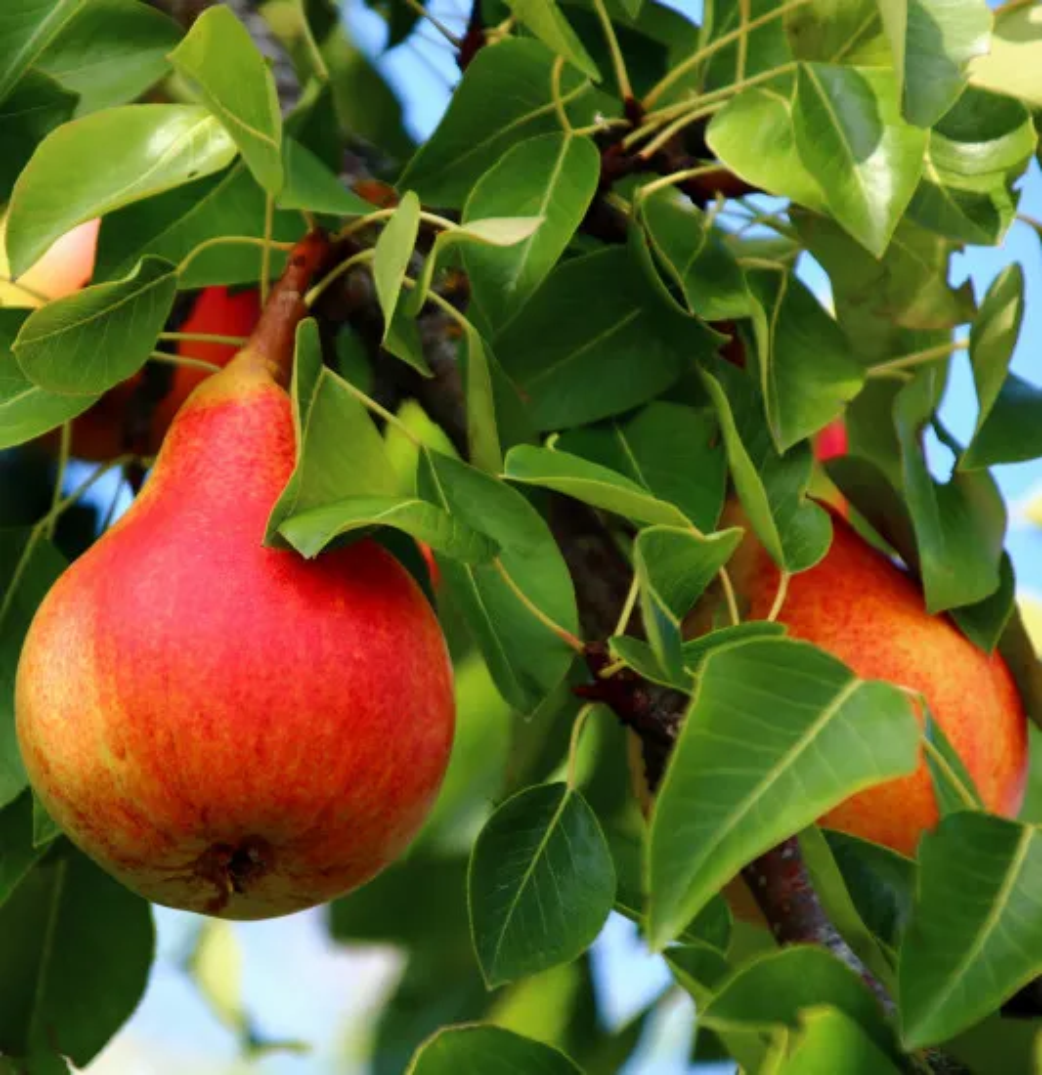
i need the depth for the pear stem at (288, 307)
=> 549 millimeters.
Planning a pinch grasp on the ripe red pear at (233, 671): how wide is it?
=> 72 millimeters.
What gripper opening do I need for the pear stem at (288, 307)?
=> 7 millimeters.
